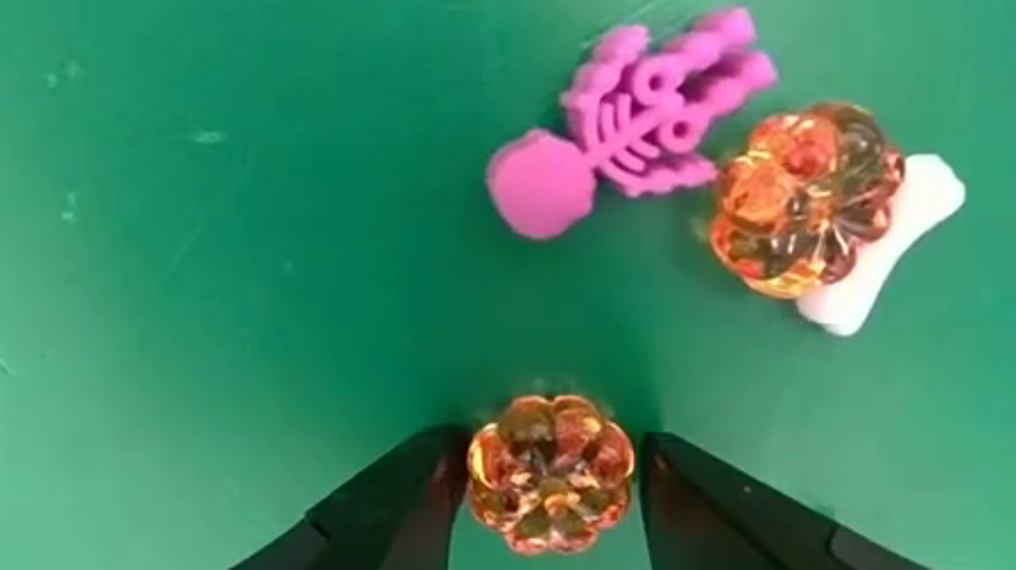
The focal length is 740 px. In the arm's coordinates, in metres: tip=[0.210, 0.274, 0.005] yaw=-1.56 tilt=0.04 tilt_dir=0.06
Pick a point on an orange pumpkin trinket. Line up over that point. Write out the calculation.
Orange pumpkin trinket: at (546, 476)
Spot straight below the gripper: (554, 457)
Error right in the image ~ -0.003 m
Error up in the image ~ 0.005 m (measured in the arm's xy plane; from this camera angle, the point appears below the landing spot)
Image right, in the arm's axes = (cos(yaw), sin(yaw)) = (cos(-1.56), sin(-1.56)) = (0.011, -1.000)
Image up, in the arm's axes = (-sin(yaw), cos(yaw)) = (1.000, 0.011)
Move = error right * image right + error up * image up = -0.003 * (0.011, -1.000) + 0.005 * (1.000, 0.011) = (0.005, 0.003) m
New position = tip + move = (0.210, 0.274) + (0.005, 0.003) = (0.215, 0.277) m
Length of the move = sqrt(0.005**2 + 0.003**2) = 0.006 m
Already lined up (within 0.02 m)? 0.006 < 0.02, so yes
